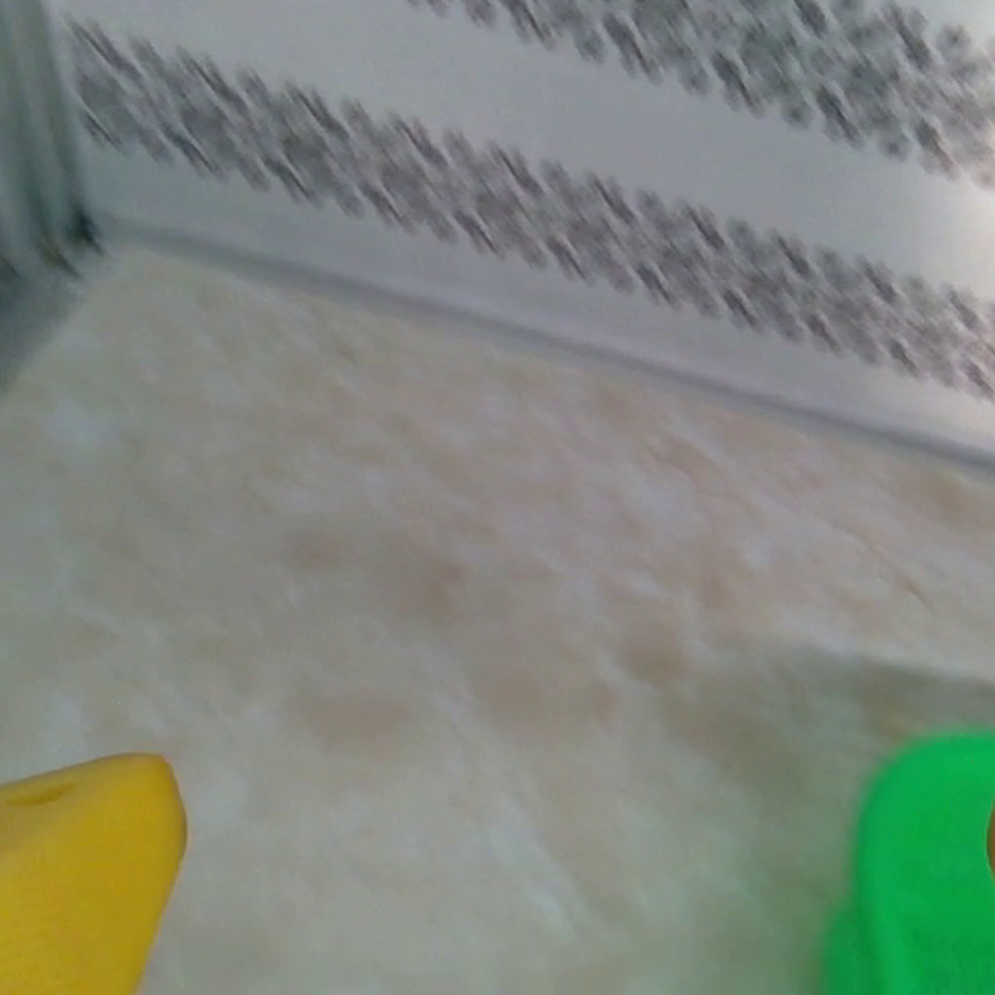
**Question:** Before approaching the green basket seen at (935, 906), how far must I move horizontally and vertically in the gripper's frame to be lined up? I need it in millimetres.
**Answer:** Right: 153 mm and down: 240 mm.

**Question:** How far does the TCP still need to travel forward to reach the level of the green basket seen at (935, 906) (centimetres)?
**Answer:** Approx. 17.1 cm.

